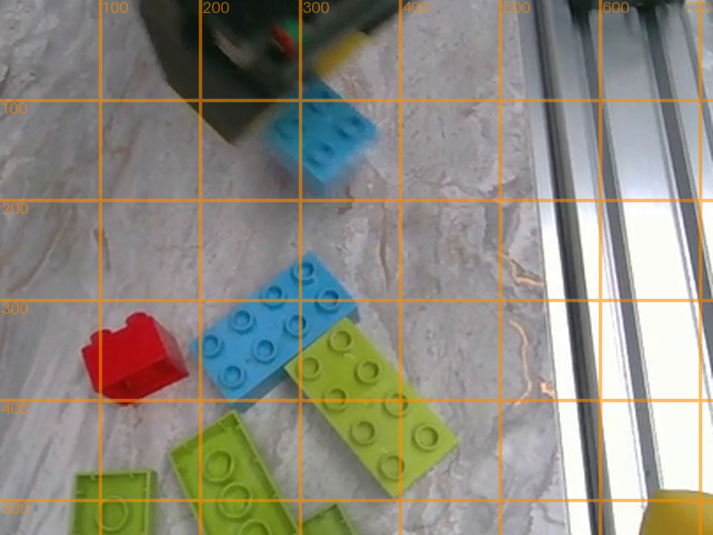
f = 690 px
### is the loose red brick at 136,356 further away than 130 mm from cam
Yes

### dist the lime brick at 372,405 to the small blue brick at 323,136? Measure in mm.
104 mm

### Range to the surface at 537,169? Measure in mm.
314 mm

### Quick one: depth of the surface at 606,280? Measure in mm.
294 mm

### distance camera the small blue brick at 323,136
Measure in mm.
267 mm

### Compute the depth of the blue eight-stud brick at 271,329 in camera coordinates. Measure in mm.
272 mm

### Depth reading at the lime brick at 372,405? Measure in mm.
259 mm

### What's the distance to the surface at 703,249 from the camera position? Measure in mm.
295 mm

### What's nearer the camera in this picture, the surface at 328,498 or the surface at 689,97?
The surface at 328,498

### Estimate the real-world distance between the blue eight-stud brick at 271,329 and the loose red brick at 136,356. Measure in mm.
54 mm

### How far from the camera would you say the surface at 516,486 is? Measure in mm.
264 mm

